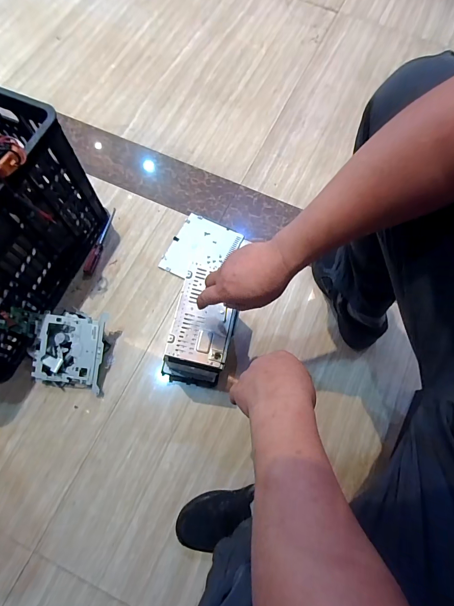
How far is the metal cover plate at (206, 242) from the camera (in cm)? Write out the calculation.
Opposite edges: (215, 223), (183, 279)
Real size parallel to the image plane ≈ 16.5 cm
Apparent size = √((215 − 183)² + (279 − 223)²) = 64 px
Focal length ≈ 310 px
Distance from the camera = focal length × real size ÷ apparent size = 310 × 16.5 ÷ 64 = 79.9 cm
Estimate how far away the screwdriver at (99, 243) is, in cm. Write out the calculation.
Opposite edges: (115, 210), (84, 277)
Real size parallel to the image plane ≈ 18.7 cm
Apparent size = √((115 − 84)² + (277 − 210)²) = 74 px
Distance from the camera = focal length × real size ÷ apparent size = 310 × 18.7 ÷ 74 = 78.3 cm
